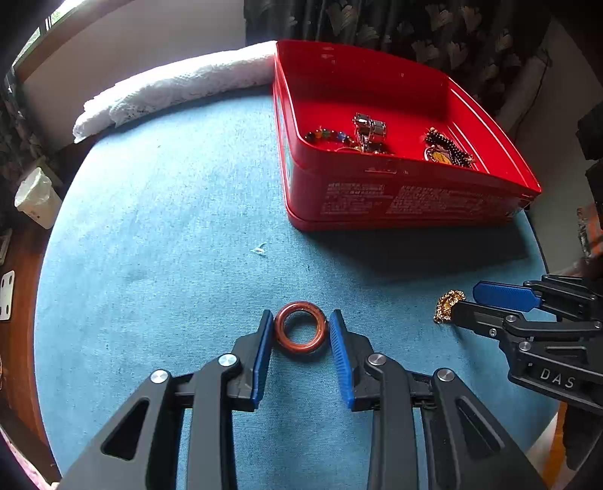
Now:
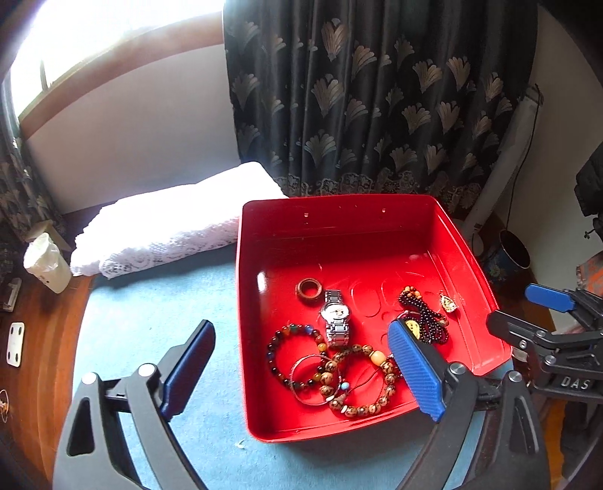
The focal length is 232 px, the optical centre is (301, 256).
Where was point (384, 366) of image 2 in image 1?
hidden
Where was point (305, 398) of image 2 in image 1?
hidden
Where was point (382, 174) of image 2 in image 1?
hidden
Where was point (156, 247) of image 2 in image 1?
[179, 80]
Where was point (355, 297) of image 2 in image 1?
hidden
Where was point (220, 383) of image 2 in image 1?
[239, 178]
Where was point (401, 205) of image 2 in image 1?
[418, 74]
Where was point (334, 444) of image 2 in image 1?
[385, 254]
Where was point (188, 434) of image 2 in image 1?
[184, 246]
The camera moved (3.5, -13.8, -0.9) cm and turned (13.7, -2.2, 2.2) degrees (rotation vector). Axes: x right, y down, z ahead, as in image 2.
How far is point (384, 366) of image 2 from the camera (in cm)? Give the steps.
In image 1: hidden, so can't triangulate
Estimated depth ≈ 19.0 cm
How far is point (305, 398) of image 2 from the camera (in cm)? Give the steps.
In image 1: hidden, so can't triangulate
Estimated depth ≈ 18.3 cm
